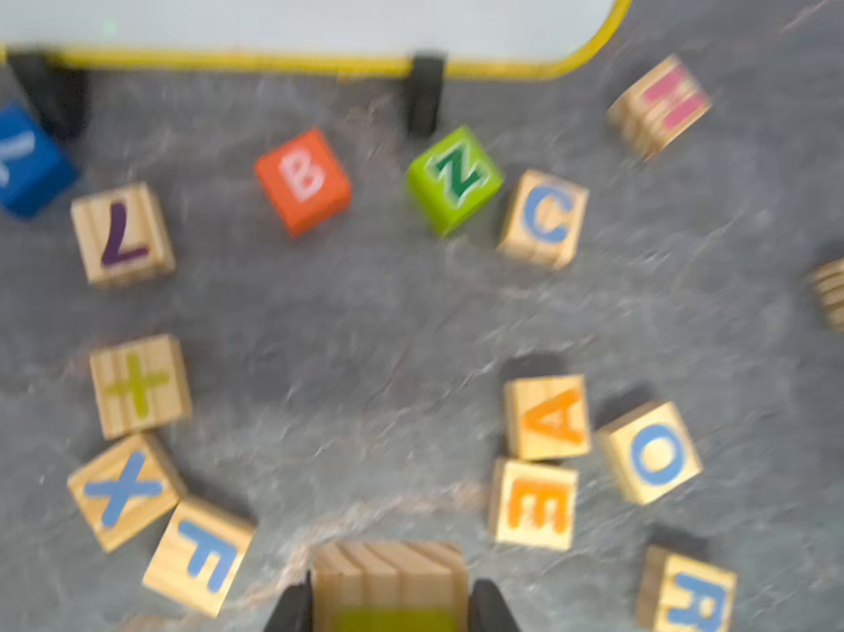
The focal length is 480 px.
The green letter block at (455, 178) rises 0.8 in from the table.
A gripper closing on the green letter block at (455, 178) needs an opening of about 1.3 in.
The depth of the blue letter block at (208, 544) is 6.9 in.
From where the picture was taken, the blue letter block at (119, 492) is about 6.9 in away.
